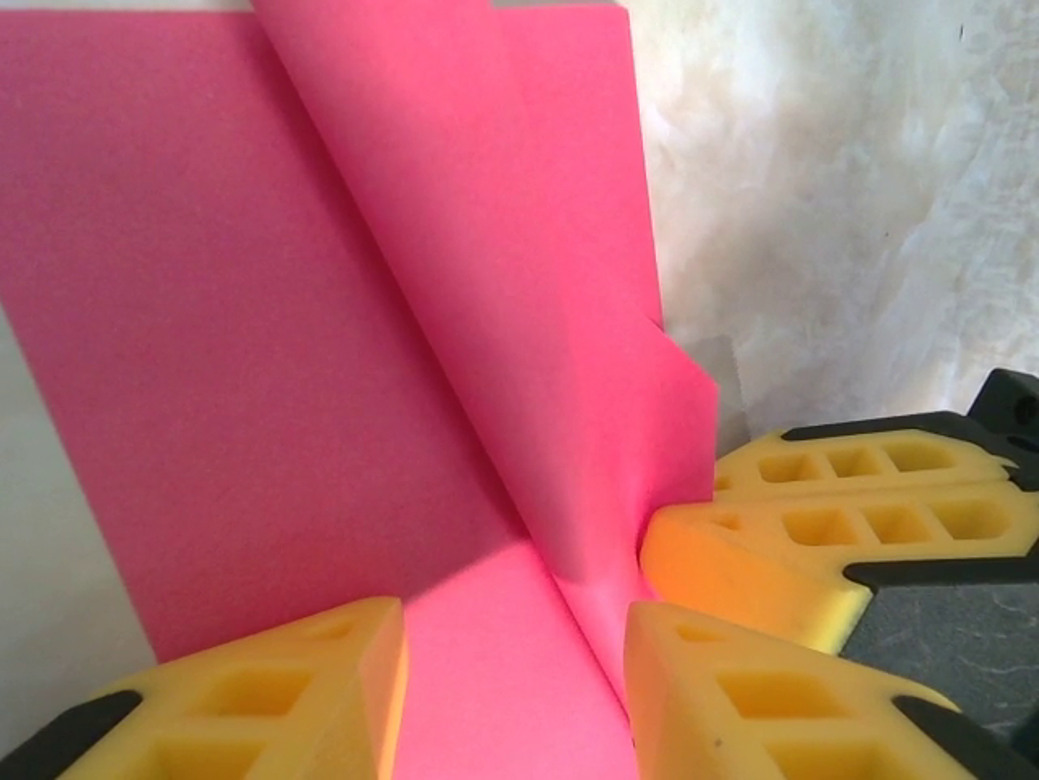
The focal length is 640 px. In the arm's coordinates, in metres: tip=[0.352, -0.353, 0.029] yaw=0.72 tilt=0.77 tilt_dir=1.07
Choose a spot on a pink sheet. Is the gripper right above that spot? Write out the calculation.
Pink sheet: at (283, 423)
Going straight down, the gripper lands at: (468, 600)
Error right in the image: about -0.028 m
Error up in the image: about 0.034 m
Image right, in the arm's axes = (cos(yaw), sin(yaw)) = (cos(0.72), sin(0.72)) = (0.752, 0.659)
Image up, in the arm's axes = (-sin(yaw), cos(yaw)) = (-0.659, 0.752)
Move = error right * image right + error up * image up = -0.028 * (0.752, 0.659) + 0.034 * (-0.659, 0.752) = (-0.043, 0.007) m
New position = tip + move = (0.352, -0.353) + (-0.043, 0.007) = (0.309, -0.346) m
Distance to move = sqrt((-0.043)^2 + 0.007^2) = 0.044 m
Lined up (within 0.02 m)? 0.044 >= 0.02, so no
